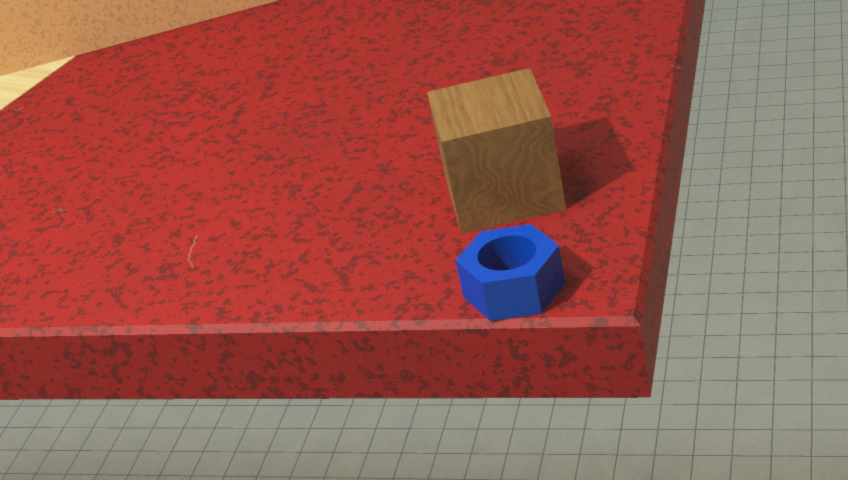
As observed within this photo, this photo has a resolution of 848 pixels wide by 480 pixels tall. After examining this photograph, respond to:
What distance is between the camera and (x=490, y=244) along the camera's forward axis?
0.42 m

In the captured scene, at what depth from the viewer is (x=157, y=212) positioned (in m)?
0.50

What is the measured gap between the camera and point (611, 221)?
44.2cm

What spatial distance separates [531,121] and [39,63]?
0.27m

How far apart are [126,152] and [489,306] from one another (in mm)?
189

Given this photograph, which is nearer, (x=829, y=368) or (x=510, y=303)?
(x=510, y=303)

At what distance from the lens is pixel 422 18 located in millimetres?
586

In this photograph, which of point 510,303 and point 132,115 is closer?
point 510,303

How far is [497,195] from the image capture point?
17.56 inches

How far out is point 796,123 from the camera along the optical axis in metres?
1.93

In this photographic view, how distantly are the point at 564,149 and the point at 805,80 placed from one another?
63.91 inches

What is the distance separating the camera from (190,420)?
65.35 inches

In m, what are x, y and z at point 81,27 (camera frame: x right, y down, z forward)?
(-0.144, -0.089, 0.615)

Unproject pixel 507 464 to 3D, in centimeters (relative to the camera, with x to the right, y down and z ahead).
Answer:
(8.5, 23.0, 150.0)

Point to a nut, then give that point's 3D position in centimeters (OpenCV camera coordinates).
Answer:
[513,285], at (2.5, 1.3, 40.5)

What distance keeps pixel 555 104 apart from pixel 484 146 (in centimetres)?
7.9

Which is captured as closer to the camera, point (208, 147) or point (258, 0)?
point (208, 147)

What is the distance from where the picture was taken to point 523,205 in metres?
0.45
